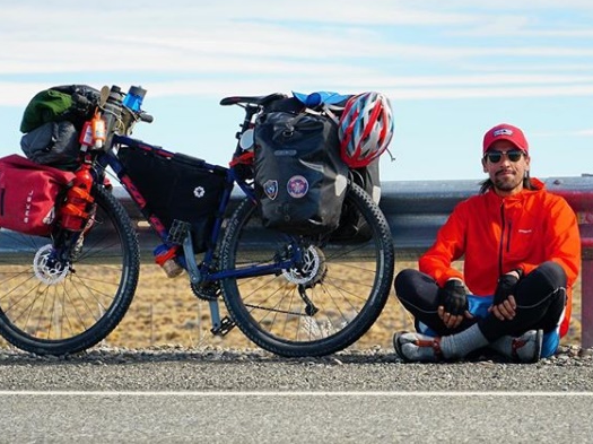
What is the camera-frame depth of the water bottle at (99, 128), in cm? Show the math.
Edges: (98, 112), (99, 149)
Physical size parallel to the image plane: about 21.8 cm
Size in the image = sqrt((99 - 98)^2 + (149 - 112)^2) = 37 px
Focal length: about 1480 px
Distance = focal length * physical size / size in the image = 1480 * 21.8 / 37 = 872.0 cm
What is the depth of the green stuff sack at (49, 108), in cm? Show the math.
Edges: (20, 124), (73, 102)
Physical size parallel to the image plane: about 34.9 cm
Size in the image = sqrt((73 - 20)^2 + (124 - 102)^2) = 57 px
Distance = focal length * physical size / size in the image = 1480 * 34.9 / 57 = 906.2 cm
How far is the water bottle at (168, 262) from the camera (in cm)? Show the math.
Edges: (163, 243), (173, 278)
Physical size parallel to the image plane: about 21.5 cm
Size in the image = sqrt((173 - 163)^2 + (278 - 243)^2) = 36 px
Distance = focal length * physical size / size in the image = 1480 * 21.5 / 36 = 883.9 cm
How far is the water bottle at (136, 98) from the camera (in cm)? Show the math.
Edges: (139, 86), (130, 109)
Physical size parallel to the image plane: about 15.7 cm
Size in the image = sqrt((139 - 130)^2 + (109 - 86)^2) = 25 px
Distance = focal length * physical size / size in the image = 1480 * 15.7 / 25 = 929.4 cm
